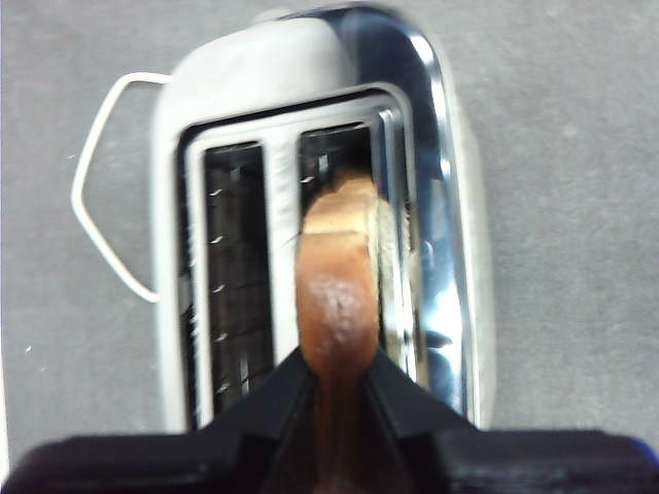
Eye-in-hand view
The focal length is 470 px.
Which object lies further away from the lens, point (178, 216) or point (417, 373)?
Point (178, 216).
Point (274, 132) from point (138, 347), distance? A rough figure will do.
0.35 meters.
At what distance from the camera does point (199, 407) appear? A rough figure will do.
0.23 meters.
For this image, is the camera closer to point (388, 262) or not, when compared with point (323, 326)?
No.
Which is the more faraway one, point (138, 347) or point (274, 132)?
Point (138, 347).
